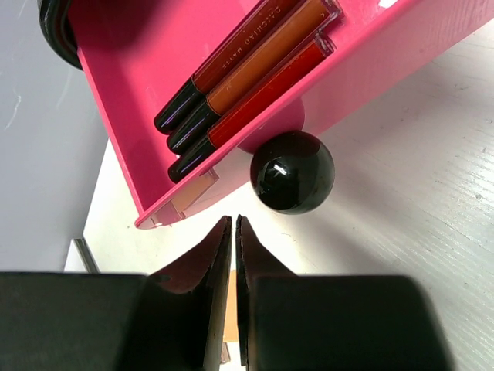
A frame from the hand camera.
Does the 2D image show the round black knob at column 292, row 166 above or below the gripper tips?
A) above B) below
A
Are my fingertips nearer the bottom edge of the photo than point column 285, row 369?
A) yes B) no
B
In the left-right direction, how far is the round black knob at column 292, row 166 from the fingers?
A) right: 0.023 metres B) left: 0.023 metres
A
